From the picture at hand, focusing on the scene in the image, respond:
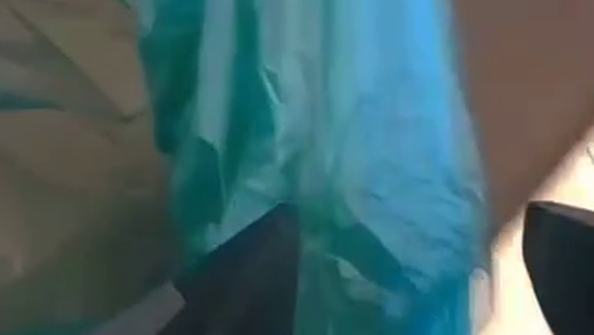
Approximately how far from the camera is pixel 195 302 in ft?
0.241

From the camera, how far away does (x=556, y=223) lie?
3.52 inches

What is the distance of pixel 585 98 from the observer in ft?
0.423

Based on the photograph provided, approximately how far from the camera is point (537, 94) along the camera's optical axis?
0.430 ft

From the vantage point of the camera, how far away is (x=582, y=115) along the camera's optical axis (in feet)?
0.422

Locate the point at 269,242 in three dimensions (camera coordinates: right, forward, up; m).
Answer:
(-0.004, 0.091, -0.011)

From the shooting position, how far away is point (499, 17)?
0.445ft

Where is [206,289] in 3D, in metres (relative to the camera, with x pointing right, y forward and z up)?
(-0.011, 0.077, -0.015)

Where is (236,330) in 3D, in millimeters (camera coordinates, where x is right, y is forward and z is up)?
(-7, 76, -20)

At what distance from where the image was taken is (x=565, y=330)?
86 mm

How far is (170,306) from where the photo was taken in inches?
2.88

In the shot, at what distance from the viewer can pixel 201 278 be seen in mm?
79
